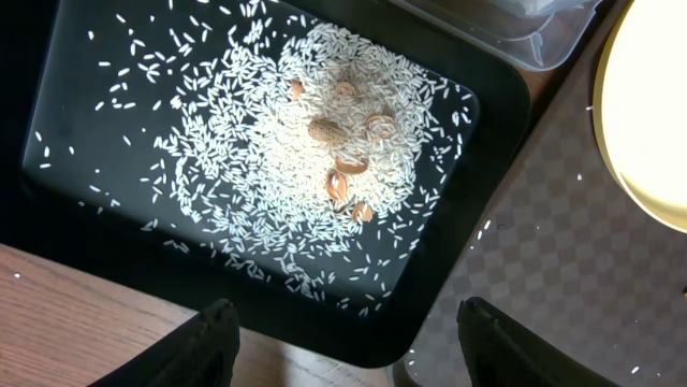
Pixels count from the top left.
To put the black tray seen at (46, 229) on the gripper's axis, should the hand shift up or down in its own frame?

Down.

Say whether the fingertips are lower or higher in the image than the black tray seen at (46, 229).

Lower.

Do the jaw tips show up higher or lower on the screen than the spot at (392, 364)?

Higher.

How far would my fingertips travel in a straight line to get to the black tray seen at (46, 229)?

19.9cm.

